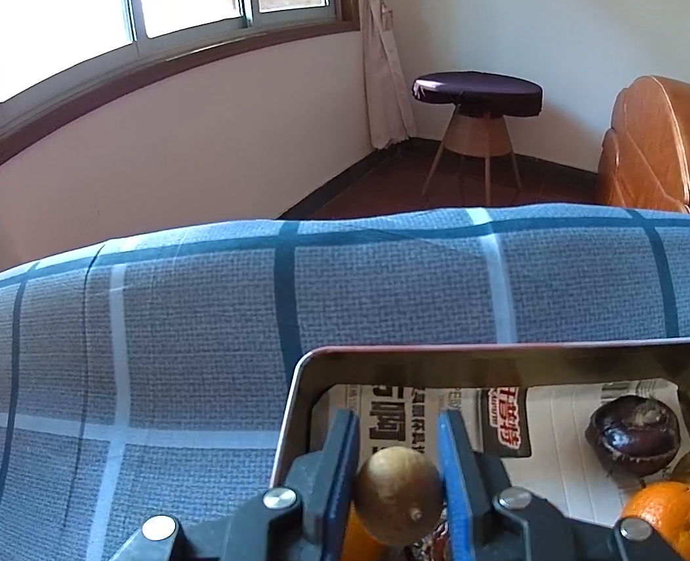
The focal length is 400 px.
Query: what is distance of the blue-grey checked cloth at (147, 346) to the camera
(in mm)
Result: It's about 203 millimetres away.
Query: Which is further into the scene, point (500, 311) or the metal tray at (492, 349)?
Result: My answer is point (500, 311).
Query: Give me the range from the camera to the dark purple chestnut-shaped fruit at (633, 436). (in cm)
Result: Roughly 12.5 centimetres from the viewpoint.
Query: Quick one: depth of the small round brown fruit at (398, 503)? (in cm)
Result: 8.9 centimetres or so.
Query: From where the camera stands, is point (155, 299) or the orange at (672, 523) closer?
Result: The orange at (672, 523), I think.
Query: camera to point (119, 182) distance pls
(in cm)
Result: Point (119, 182) sits about 107.5 centimetres away.
